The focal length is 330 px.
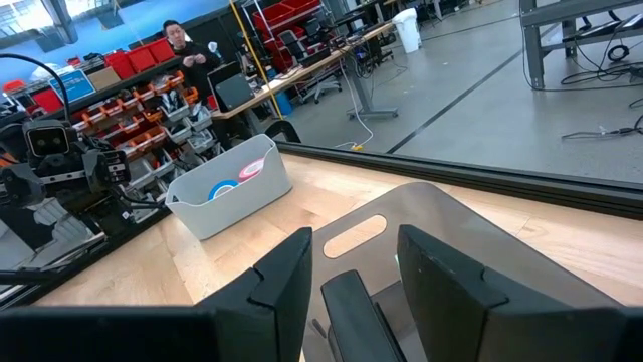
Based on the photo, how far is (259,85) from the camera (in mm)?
2516

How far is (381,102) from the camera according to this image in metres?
3.66

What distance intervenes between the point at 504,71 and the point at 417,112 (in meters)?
0.87

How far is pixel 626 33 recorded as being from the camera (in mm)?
1961

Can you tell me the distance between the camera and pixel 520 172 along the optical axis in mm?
318

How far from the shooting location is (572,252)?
24.1 cm

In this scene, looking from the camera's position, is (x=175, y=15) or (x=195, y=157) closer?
(x=195, y=157)

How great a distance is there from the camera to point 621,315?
0.04m

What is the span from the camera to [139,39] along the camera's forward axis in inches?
170.02

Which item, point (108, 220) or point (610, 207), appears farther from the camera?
point (108, 220)

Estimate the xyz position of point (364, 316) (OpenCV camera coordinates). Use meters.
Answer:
(0.025, 0.082, 0.200)

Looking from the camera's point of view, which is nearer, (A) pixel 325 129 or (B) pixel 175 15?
(A) pixel 325 129

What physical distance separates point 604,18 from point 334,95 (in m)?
3.22

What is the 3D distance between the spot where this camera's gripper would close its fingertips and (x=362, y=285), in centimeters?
12.4

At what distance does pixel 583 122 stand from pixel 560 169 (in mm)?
486

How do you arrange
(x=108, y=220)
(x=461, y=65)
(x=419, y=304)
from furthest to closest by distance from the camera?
(x=461, y=65), (x=108, y=220), (x=419, y=304)

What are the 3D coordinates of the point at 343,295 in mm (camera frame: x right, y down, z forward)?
(14, 75, 220)

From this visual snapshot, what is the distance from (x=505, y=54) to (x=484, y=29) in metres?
1.47

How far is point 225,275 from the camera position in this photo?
0.41 metres

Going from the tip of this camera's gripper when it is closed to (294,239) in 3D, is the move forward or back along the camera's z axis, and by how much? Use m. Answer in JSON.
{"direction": "back", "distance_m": 0.017}

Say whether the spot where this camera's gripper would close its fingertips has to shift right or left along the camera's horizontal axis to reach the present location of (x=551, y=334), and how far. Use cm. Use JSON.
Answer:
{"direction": "right", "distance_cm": 2.0}

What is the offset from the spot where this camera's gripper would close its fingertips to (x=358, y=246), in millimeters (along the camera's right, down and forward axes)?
(18, 33, 158)

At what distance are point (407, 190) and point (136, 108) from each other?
7.544ft

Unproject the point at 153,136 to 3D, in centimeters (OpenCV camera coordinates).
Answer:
(-114.7, -32.1, 219.2)

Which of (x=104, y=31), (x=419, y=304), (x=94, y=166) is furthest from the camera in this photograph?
(x=104, y=31)

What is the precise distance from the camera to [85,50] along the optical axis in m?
4.12

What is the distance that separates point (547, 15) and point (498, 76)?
0.83 m
